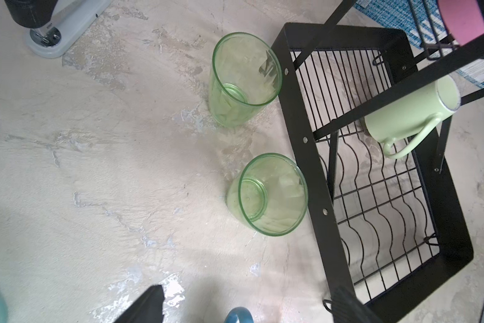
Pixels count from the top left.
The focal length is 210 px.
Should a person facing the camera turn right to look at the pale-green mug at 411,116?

no

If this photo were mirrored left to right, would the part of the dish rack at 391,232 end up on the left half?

yes

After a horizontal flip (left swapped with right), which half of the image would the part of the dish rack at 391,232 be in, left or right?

left

